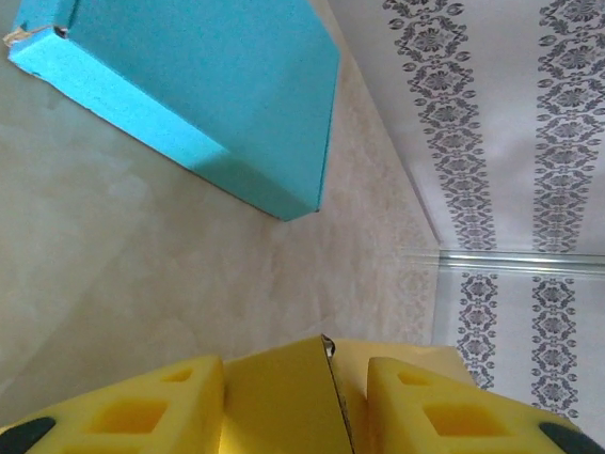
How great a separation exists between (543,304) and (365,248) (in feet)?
1.786

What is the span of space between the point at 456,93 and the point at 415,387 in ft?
1.582

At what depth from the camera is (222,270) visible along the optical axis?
24.8 cm

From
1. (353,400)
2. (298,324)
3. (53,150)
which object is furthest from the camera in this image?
(298,324)

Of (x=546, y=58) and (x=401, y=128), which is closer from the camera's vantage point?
(x=546, y=58)

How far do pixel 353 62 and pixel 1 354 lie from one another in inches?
15.46

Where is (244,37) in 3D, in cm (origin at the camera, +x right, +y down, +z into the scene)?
(-3.0, -9.7, 21.4)

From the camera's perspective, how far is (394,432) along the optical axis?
72mm

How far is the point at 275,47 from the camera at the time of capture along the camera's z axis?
0.240m

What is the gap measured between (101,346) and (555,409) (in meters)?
0.816

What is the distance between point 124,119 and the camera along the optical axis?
0.573ft

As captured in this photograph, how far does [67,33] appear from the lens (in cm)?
13.1

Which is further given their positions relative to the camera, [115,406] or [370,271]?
[370,271]

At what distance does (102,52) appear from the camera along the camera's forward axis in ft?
0.466

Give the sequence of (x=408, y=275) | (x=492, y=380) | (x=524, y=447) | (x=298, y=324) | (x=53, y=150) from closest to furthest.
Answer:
(x=524, y=447)
(x=53, y=150)
(x=298, y=324)
(x=408, y=275)
(x=492, y=380)

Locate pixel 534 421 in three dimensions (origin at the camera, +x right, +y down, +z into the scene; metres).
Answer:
(0.036, 0.030, 0.065)

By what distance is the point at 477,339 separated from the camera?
2.757ft

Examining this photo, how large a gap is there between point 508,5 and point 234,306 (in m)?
0.361

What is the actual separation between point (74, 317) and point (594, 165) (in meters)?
0.637

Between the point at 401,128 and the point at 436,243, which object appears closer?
the point at 401,128

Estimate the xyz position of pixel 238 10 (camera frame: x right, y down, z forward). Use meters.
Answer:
(-0.032, -0.109, 0.209)

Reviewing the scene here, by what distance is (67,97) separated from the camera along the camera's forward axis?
0.161 metres

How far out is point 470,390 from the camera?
7.5 centimetres
